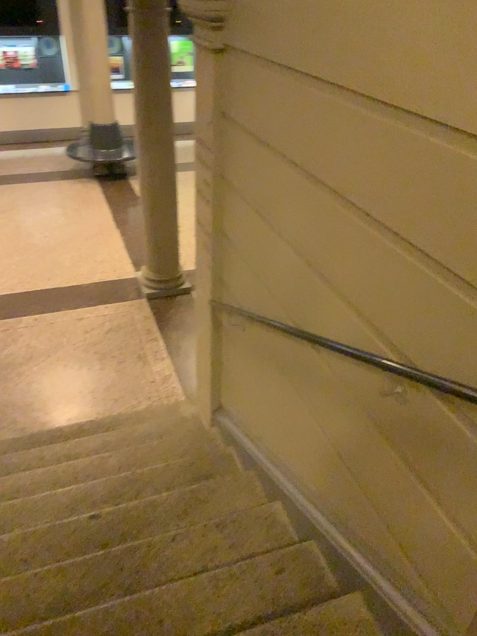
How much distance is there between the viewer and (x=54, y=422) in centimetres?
411

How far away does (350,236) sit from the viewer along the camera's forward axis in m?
1.59

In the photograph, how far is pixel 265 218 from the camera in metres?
2.17

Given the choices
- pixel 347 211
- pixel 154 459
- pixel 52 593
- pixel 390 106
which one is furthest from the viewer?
pixel 154 459

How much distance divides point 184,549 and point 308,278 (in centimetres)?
134

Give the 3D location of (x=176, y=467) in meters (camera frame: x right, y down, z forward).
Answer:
(-0.37, 0.94, 3.18)

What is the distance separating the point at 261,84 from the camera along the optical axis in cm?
201

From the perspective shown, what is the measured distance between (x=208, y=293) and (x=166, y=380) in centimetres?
192

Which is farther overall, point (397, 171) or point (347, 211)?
point (347, 211)

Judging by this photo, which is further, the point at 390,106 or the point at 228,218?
the point at 228,218

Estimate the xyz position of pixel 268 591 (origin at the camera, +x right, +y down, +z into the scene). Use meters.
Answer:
(0.12, 1.07, 2.02)

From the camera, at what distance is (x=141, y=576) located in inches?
85.8

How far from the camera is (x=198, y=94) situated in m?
2.61

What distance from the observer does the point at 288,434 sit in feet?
7.64

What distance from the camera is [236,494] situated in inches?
109

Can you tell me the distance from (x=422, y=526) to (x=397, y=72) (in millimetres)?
1205

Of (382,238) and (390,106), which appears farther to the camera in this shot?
(382,238)

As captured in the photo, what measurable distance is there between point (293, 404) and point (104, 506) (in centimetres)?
127

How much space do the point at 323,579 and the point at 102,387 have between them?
9.94 ft

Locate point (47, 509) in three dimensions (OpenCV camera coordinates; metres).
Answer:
(-1.02, 1.06, 2.84)

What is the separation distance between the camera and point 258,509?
2.59 m

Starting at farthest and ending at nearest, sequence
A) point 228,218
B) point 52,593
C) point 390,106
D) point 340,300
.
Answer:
1. point 228,218
2. point 52,593
3. point 340,300
4. point 390,106

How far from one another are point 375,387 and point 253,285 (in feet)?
3.13
